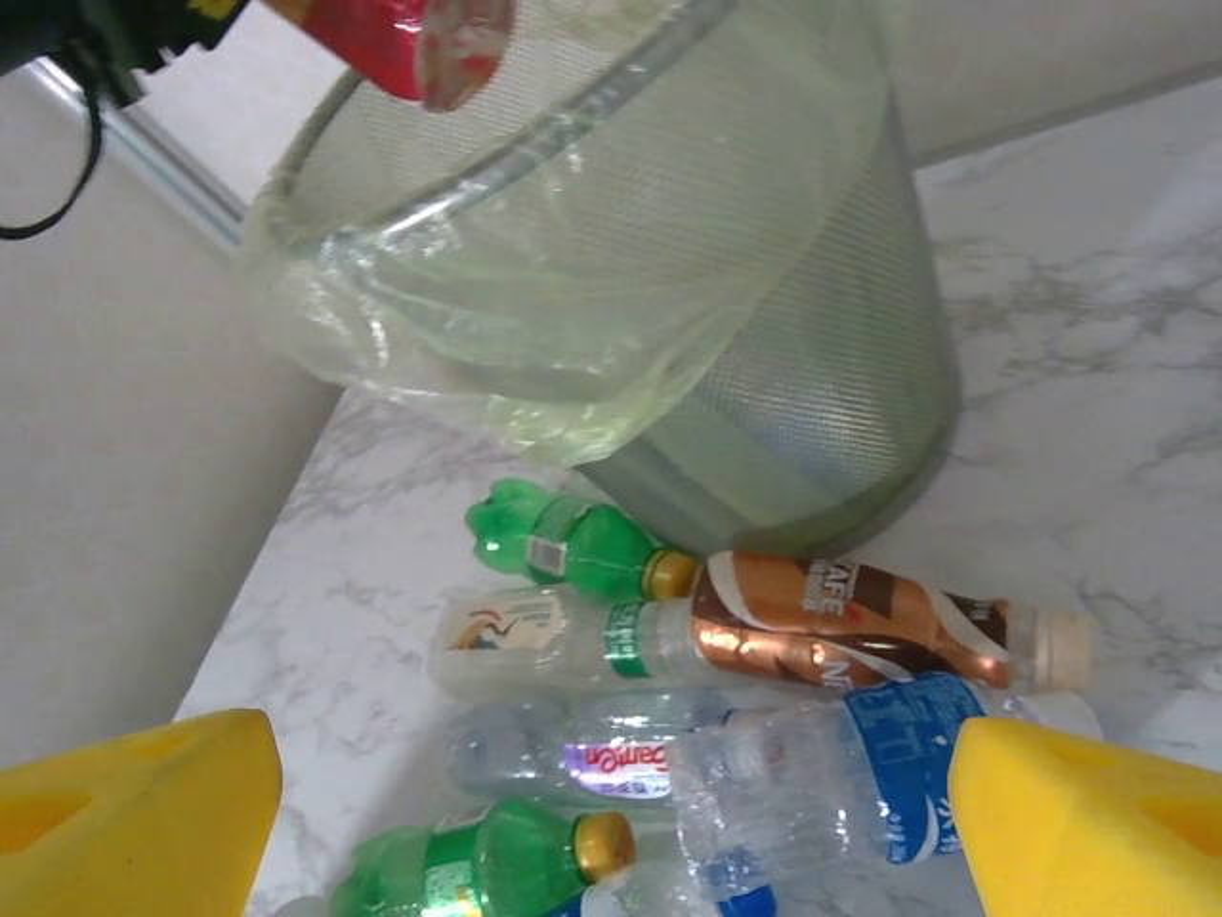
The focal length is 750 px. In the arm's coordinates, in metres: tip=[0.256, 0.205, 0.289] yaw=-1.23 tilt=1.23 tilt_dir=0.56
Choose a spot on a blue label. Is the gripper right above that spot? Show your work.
Blue label: pixel (909, 751)
Going straight down, the gripper lands: below the picture
Gap right in the picture: about -0.003 m
Gap up in the picture: about 0.068 m
Picture right, in the arm's axes = (cos(yaw), sin(yaw)) = (cos(-1.23), sin(-1.23)) = (0.334, -0.942)
Picture up, in the arm's axes = (-sin(yaw), cos(yaw)) = (0.942, 0.334)
Move = gap right * picture right + gap up * picture up = -0.003 * (0.334, -0.942) + 0.068 * (0.942, 0.334) = (0.063, 0.026) m
Target = tip + move = (0.256, 0.205) + (0.063, 0.026) = (0.319, 0.231) m
Length of the move = sqrt(0.063^2 + 0.026^2) = 0.068 m
Lined up (within 0.02 m)? 0.068 >= 0.02, so no
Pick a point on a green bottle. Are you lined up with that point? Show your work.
Green bottle: pixel (573, 543)
Going straight down, the gripper lands: below the picture
Gap right in the picture: about -0.157 m
Gap up in the picture: about 0.220 m
Picture right, in the arm's axes = (cos(yaw), sin(yaw)) = (cos(-1.23), sin(-1.23)) = (0.334, -0.942)
Picture up, in the arm's axes = (-sin(yaw), cos(yaw)) = (0.942, 0.334)
Move = gap right * picture right + gap up * picture up = -0.157 * (0.334, -0.942) + 0.220 * (0.942, 0.334) = (0.155, 0.221) m
Target = tip + move = (0.256, 0.205) + (0.155, 0.221) = (0.411, 0.426) m
Length of the move = sqrt(0.155^2 + 0.221^2) = 0.270 m
Lined up (within 0.02 m)? 0.270 >= 0.02, so no
